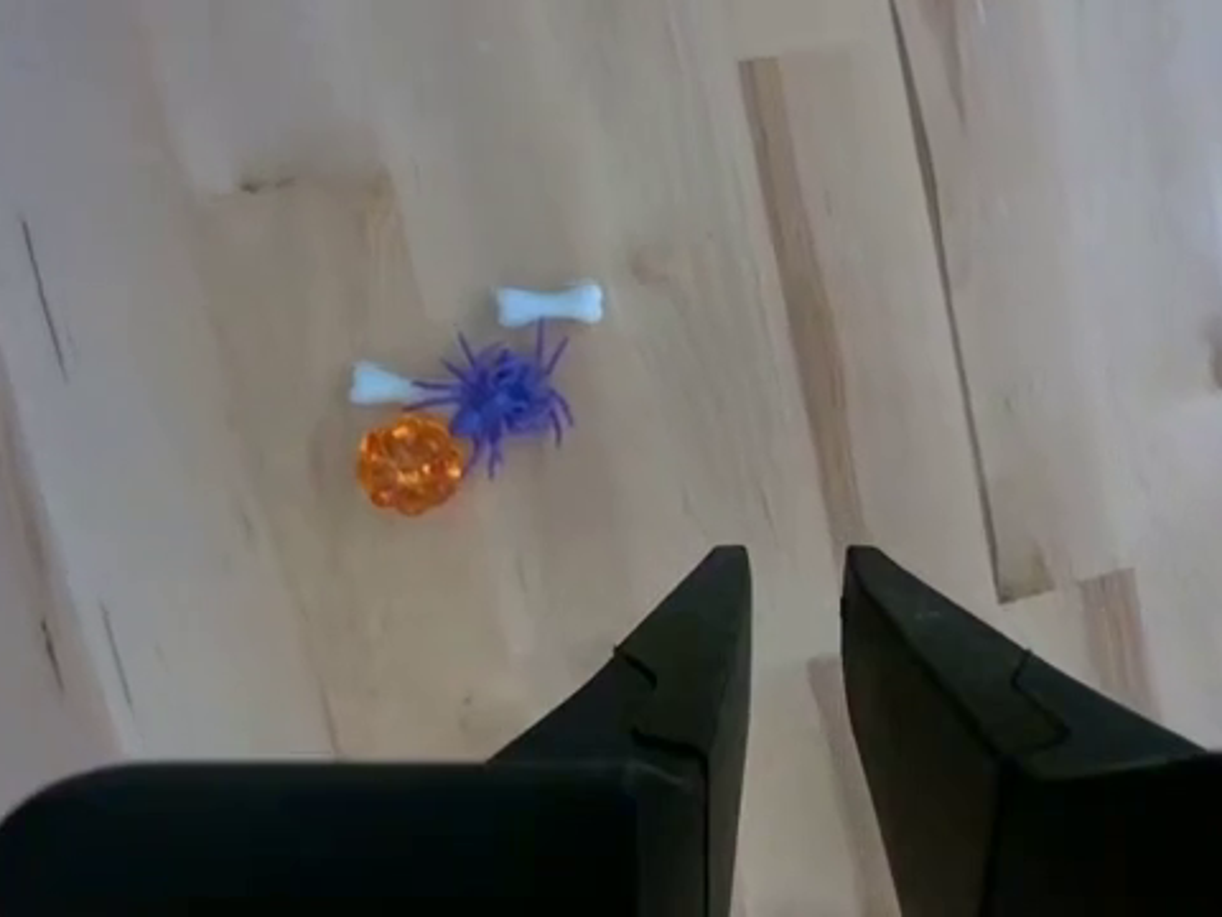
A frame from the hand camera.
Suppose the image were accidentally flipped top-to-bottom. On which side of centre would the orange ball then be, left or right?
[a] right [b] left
b
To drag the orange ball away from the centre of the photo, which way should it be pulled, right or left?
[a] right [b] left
b
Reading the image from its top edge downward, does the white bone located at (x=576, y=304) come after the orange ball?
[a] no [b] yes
a
